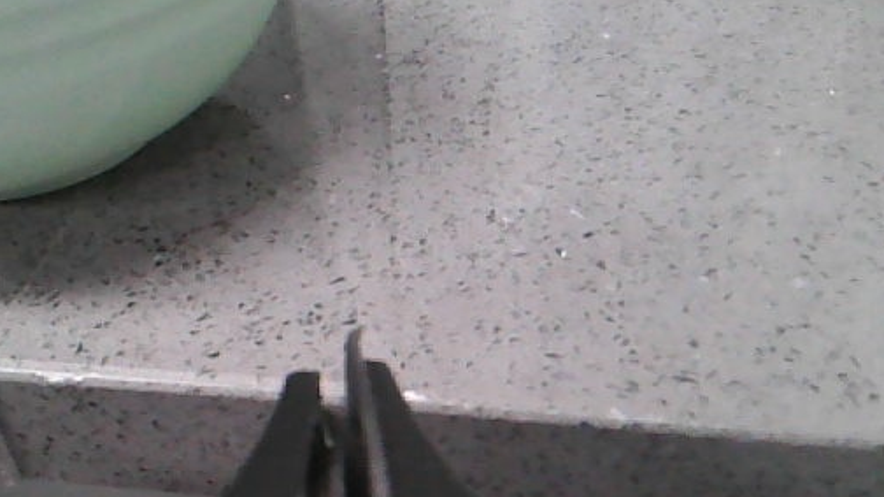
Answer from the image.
- sideways alignment to the bowl @ (x=14, y=25): 2.4 inches left
- the bowl @ (x=14, y=25) depth value: 6.4 inches
- the bowl @ (x=14, y=25) above/below tool axis (wrist cam): 1.7 inches up
